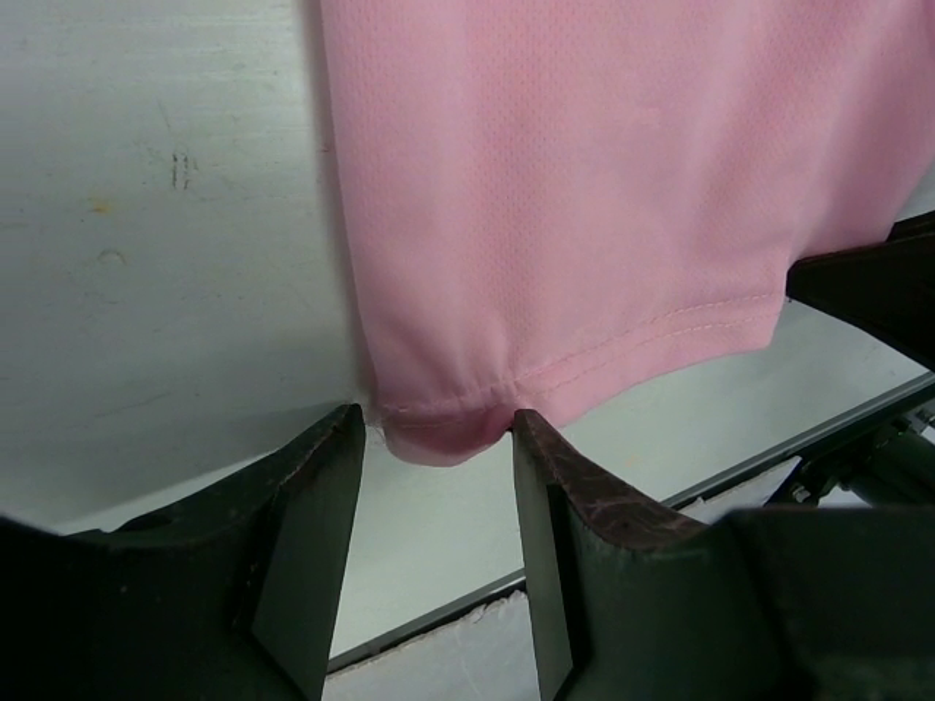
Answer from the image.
For the next grasp on the pink cloth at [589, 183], shift left or shift right?
right
find the forward offset of the pink cloth from the fingertips along the gripper's axis
36mm
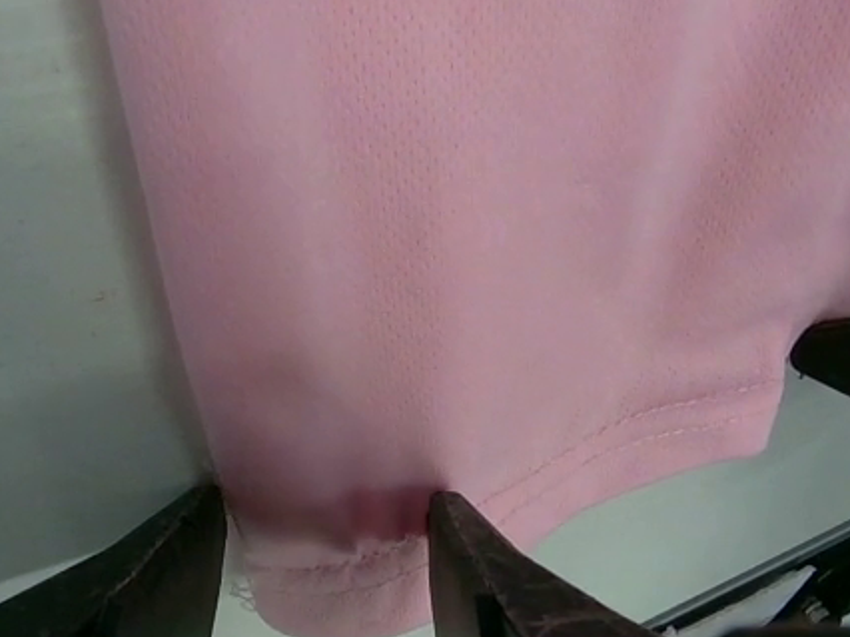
For the next grasp on the pink cloth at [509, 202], shift left or shift right?
right
find the forward offset of the pink cloth from the fingertips along the gripper's axis
30mm
